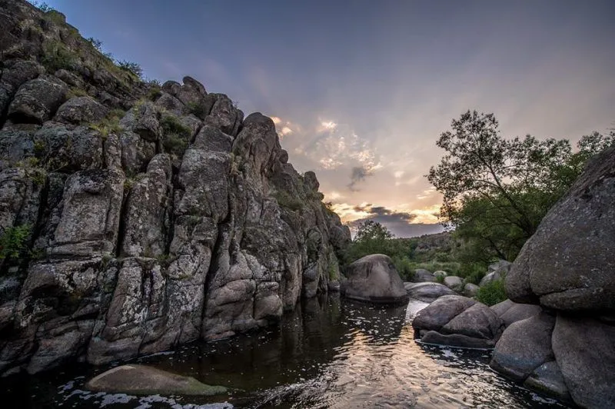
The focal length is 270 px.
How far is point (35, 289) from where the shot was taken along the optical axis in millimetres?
11250

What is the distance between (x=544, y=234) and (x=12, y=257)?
23300 millimetres

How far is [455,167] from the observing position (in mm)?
26672

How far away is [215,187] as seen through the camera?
67.4 feet

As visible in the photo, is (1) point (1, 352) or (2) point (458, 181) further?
(2) point (458, 181)

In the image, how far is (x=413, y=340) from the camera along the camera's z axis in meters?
17.8

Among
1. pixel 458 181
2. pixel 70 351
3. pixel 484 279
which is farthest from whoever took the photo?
pixel 484 279

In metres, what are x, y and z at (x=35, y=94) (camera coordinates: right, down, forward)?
(-16.81, -6.77, 17.00)

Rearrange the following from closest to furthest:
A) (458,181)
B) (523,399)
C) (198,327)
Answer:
(523,399), (198,327), (458,181)

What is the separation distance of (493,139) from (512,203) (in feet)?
19.6

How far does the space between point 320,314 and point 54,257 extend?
1966cm

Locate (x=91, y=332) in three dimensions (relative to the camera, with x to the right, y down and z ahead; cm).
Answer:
(-987, 584, 1254)

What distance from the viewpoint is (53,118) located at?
17.3 meters

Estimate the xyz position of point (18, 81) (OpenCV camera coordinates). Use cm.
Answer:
(-1866, -790, 1772)

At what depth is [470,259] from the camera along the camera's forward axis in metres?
38.1

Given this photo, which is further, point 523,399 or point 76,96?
point 76,96

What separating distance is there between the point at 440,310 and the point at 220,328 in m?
14.5

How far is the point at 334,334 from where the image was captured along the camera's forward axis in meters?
19.2

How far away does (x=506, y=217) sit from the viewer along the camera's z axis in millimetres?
25453

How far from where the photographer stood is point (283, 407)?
954cm

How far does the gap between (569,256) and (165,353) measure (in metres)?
18.7

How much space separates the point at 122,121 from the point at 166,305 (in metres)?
14.0

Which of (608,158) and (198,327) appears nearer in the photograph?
(608,158)
